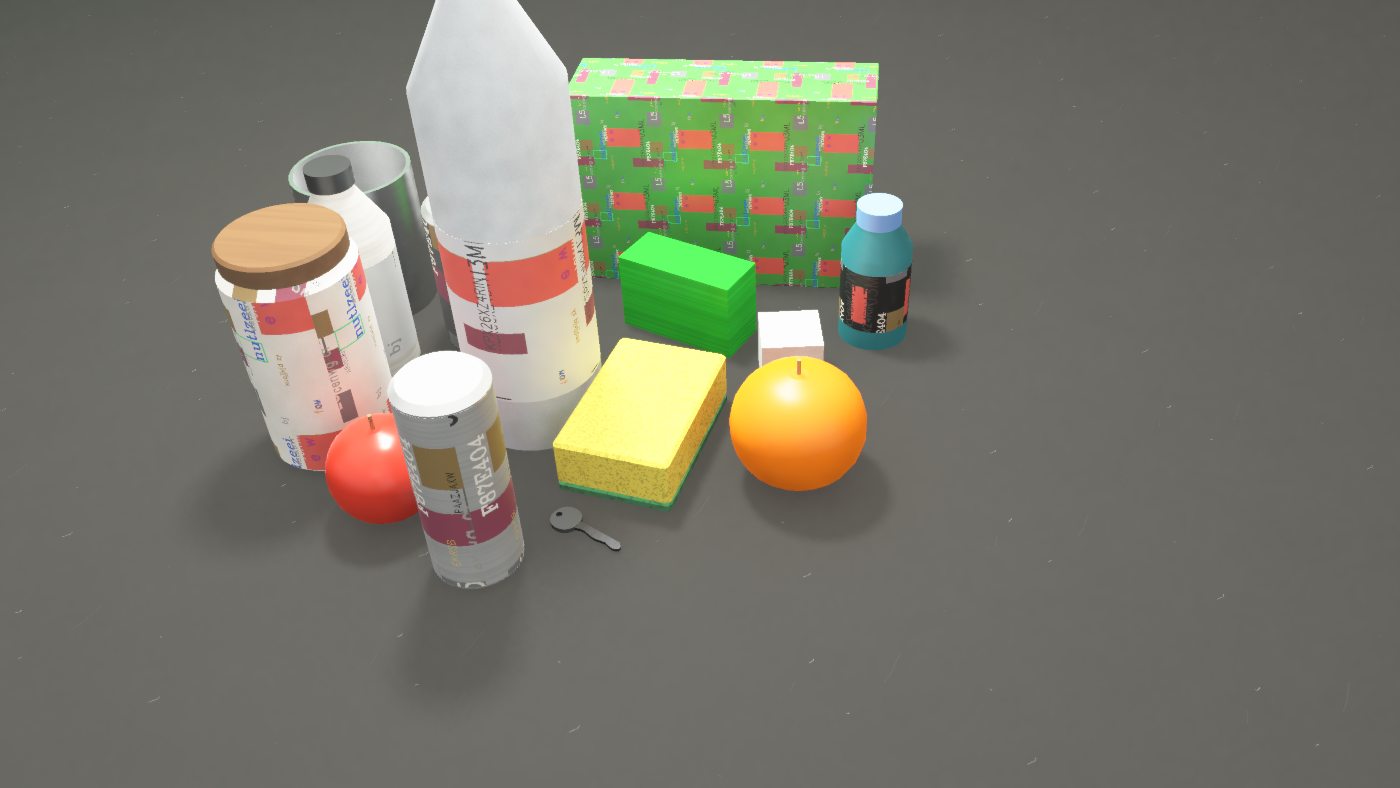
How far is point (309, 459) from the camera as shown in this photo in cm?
73.3

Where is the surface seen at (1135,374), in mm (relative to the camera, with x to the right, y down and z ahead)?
(294, -13, 789)

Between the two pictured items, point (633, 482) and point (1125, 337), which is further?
point (1125, 337)

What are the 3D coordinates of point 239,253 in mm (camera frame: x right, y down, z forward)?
(-260, -79, 662)

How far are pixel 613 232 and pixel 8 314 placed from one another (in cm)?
47.3

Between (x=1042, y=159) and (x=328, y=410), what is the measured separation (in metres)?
0.65

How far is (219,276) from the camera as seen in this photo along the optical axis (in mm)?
676

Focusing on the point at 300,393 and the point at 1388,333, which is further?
the point at 1388,333

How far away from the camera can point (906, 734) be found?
57.7 cm

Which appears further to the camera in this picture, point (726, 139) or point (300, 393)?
point (726, 139)

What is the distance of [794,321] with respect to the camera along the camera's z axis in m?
0.78

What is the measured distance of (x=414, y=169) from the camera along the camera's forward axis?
106.2cm

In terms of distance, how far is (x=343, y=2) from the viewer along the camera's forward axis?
1404mm

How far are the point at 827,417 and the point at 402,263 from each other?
14.16 inches

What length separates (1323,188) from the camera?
97.1cm

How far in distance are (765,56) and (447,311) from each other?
1.841ft

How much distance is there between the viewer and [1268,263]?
0.89 meters

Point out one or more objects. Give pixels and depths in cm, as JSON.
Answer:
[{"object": "can", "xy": [458, 467], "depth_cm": 60.2}, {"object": "block", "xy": [689, 293], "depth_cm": 80.7}]
